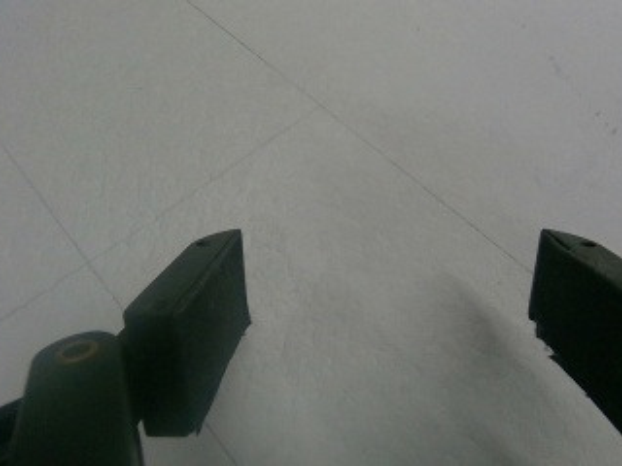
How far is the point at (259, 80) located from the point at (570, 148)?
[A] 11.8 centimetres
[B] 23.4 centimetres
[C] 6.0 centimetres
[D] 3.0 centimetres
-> [A] 11.8 centimetres
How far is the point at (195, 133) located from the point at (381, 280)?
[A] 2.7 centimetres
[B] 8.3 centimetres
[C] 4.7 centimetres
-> [B] 8.3 centimetres
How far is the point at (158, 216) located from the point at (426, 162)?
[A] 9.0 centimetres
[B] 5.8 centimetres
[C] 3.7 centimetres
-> [A] 9.0 centimetres
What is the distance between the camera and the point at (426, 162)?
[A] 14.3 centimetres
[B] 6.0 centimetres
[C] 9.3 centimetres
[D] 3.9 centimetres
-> [A] 14.3 centimetres
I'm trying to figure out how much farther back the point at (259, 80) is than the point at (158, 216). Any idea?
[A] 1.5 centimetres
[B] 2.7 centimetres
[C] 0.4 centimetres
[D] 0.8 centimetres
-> [B] 2.7 centimetres
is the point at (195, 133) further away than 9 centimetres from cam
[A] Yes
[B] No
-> [A] Yes
